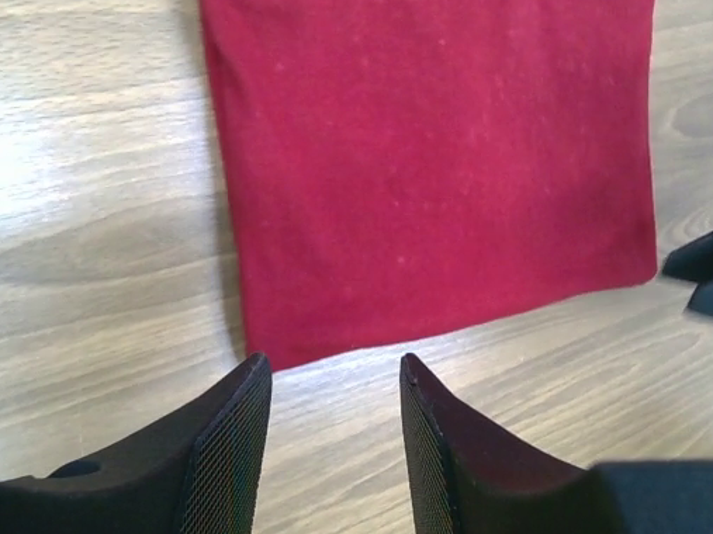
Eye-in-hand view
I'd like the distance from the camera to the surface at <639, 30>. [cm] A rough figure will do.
31 cm
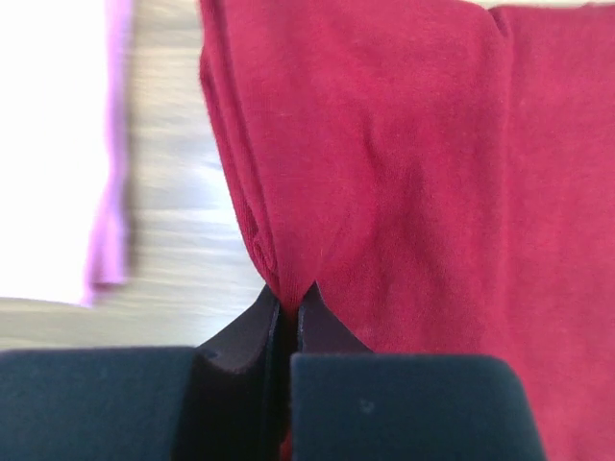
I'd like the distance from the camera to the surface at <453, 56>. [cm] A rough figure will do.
16 cm
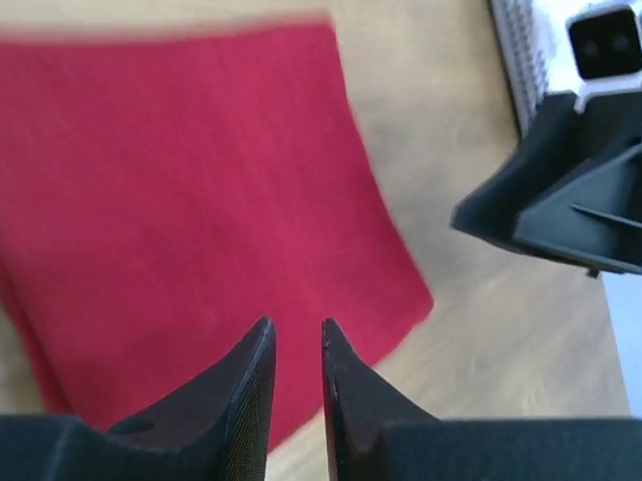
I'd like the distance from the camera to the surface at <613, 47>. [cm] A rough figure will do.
30 cm
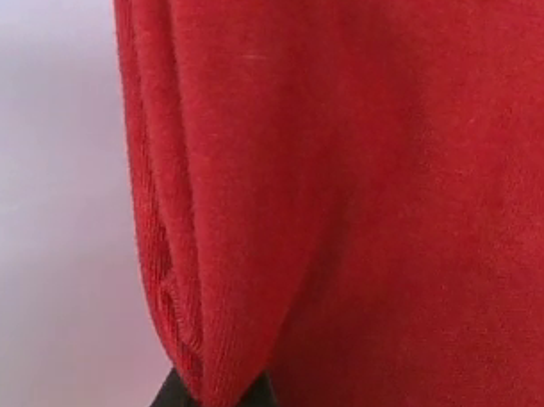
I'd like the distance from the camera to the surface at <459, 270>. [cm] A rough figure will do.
16 cm
